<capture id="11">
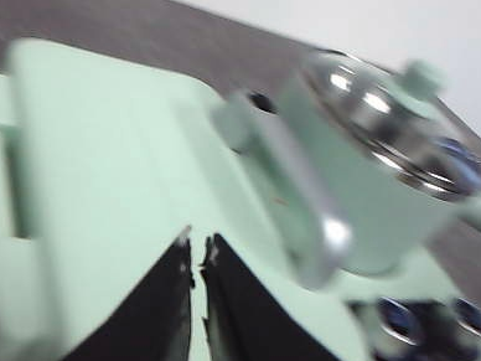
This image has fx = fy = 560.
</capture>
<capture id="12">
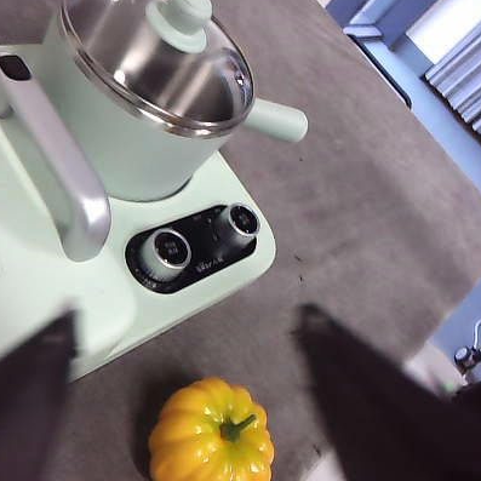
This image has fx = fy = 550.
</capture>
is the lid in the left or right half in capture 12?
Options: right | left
left
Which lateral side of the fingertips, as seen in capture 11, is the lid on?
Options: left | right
right
